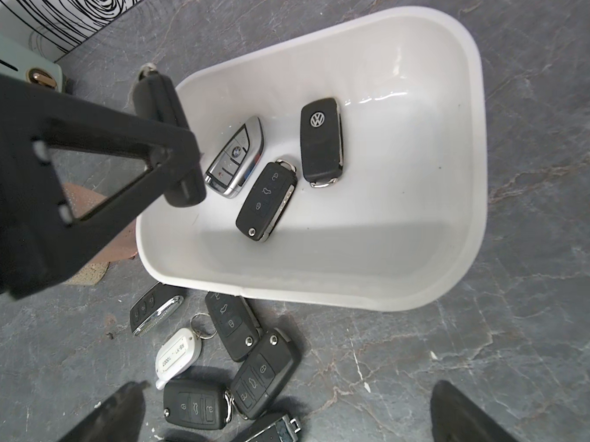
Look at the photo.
1. Would you need to add to the white tag at (178, 354)'s x-coordinate to reach the centre's x?
yes
2. Of the left or right border of the picture, which does the white tag at (178, 354) sit nearer to?
left
3. A caption banner slides in from one edge of the photo. From which edge, top or bottom, must it come to cover the silver car key at (236, 160) before the white tag at (178, 354)?
top
